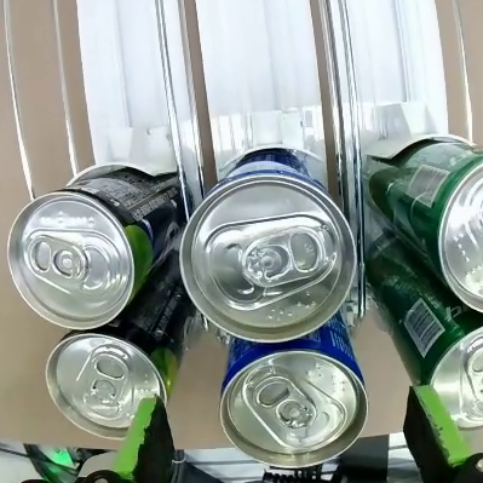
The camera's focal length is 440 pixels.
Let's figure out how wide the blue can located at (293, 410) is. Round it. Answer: Roughly 0.05 m.
